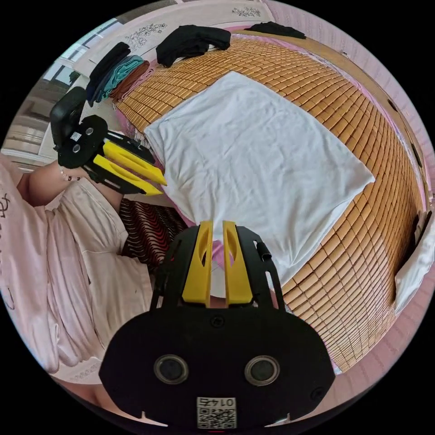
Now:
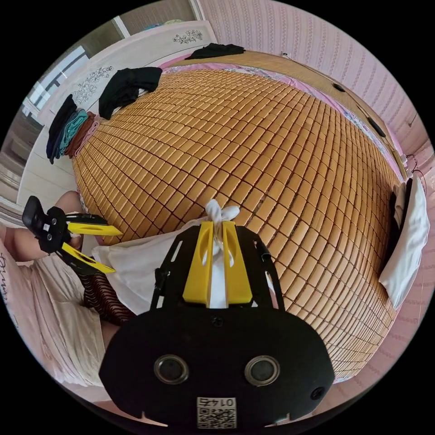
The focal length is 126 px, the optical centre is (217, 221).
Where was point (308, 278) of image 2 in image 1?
[367, 265]
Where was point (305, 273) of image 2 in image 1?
[367, 261]
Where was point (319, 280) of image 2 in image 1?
[371, 268]
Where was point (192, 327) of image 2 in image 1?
on the gripper
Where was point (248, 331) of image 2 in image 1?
on the gripper
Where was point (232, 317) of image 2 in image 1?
on the gripper
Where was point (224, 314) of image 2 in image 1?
on the gripper
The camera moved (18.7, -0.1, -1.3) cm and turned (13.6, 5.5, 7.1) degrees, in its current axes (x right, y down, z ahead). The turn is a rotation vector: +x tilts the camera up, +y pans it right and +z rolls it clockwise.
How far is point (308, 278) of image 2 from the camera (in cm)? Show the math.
Same point in image 1: (367, 265)
Lens distortion: too large to triangulate
Depth ≈ 17.2 cm
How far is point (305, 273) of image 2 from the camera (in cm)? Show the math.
Same point in image 1: (367, 261)
Lens distortion: too large to triangulate
Depth ≈ 17.4 cm
